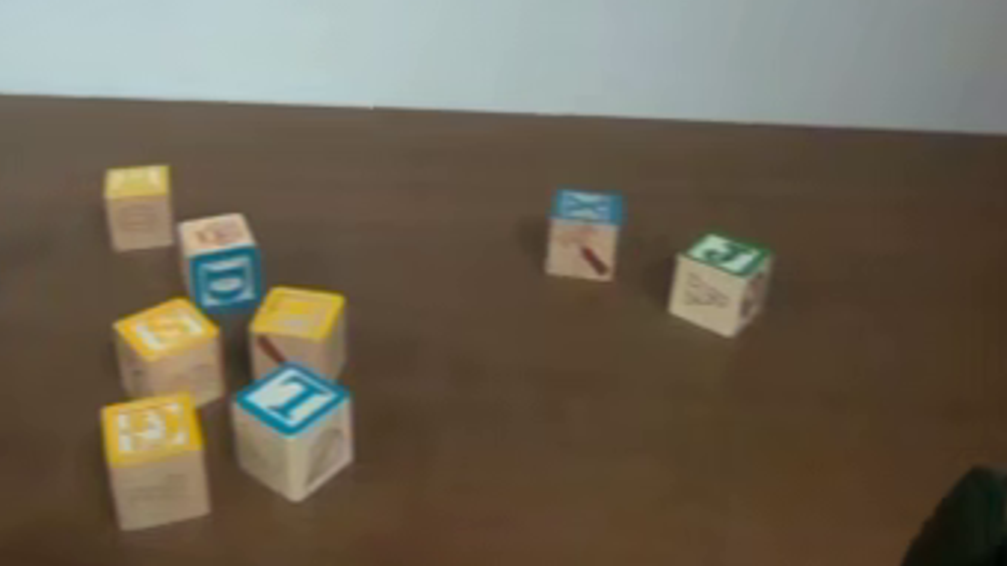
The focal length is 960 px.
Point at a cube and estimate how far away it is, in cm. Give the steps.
Position in the image: (291, 407)
Edge pixels: (291, 365), (291, 499)
Span in the image = 499 - 365 = 134 px
True span ≈ 4.6 cm
Depth = focal length × true span / span in the image = 960 × 4.6 / 134 = 33.0 cm
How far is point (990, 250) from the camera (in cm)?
47.5
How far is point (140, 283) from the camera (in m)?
0.455
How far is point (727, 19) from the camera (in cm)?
58.1
